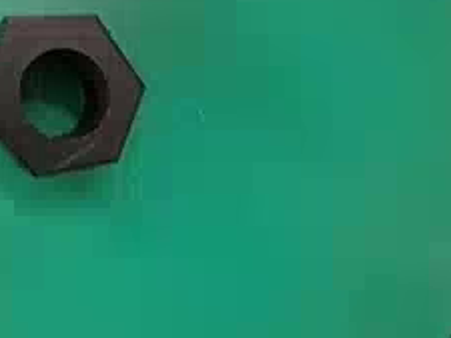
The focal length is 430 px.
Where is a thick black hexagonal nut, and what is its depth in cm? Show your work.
Location: (69, 39)
Edges: (58, 17), (58, 173)
Size in the image = 173 - 17 = 156 px
Actual size ≈ 8.5 cm
Depth = focal length * actual size / size in the image = 430 * 8.5 / 156 = 23.4 cm
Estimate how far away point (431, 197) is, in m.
0.503
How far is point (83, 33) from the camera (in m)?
0.240
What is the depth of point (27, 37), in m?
0.227
